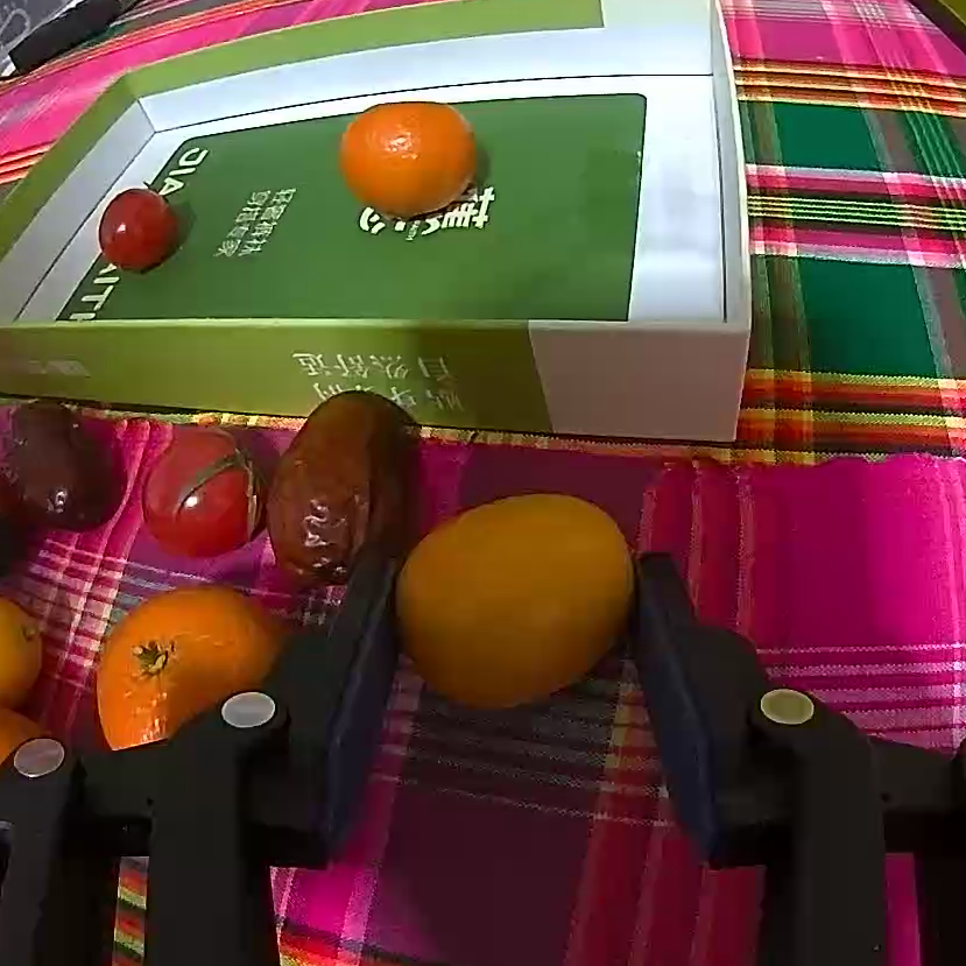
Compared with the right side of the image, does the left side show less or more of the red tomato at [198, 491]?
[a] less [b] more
[b] more

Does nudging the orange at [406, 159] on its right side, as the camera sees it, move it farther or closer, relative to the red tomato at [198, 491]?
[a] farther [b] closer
[b] closer

